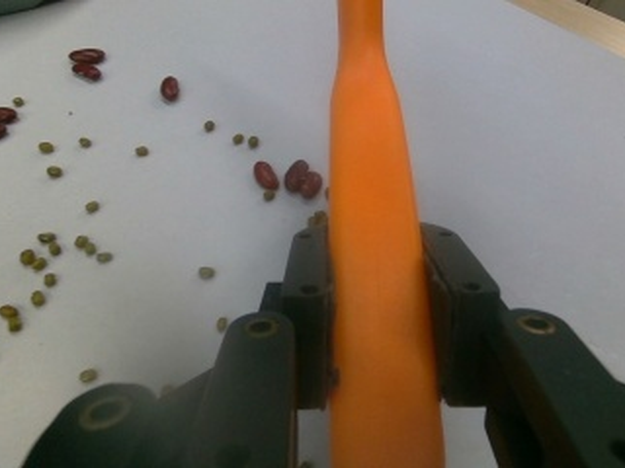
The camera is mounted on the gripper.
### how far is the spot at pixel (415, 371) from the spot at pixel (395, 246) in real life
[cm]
It's about 2.4 centimeters.

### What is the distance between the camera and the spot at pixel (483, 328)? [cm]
Close to 7.3 centimeters.

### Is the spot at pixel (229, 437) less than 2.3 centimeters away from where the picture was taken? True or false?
false

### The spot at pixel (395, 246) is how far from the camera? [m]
Looks like 0.084 meters.

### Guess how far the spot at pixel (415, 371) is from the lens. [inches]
The camera is 3.0 inches from the spot at pixel (415, 371).

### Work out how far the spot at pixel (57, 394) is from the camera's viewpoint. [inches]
Its depth is about 5.4 inches.

